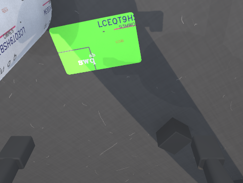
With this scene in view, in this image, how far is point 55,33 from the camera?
0.211 m

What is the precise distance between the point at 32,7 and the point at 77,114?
152mm

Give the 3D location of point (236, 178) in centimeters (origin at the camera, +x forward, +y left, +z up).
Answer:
(35.3, -19.9, -15.0)

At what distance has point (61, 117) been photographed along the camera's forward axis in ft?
0.915

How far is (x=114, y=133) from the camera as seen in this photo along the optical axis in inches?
11.58

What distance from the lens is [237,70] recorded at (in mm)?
231

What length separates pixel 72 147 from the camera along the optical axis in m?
0.314

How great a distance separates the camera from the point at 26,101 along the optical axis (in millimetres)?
263

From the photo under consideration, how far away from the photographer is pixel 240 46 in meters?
0.214

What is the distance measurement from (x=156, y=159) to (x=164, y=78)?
5.91 inches

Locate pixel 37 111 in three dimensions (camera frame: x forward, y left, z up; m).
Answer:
(0.273, 0.110, -0.026)

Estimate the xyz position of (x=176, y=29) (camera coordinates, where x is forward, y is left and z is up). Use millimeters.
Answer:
(206, -55, 62)

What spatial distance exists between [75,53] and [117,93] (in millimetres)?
69

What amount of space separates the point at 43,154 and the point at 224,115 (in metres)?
0.269

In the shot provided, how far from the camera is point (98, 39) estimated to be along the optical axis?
0.214 meters

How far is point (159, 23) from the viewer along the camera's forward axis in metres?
0.203

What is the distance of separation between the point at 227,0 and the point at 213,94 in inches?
4.25

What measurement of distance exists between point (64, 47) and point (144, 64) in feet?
0.285
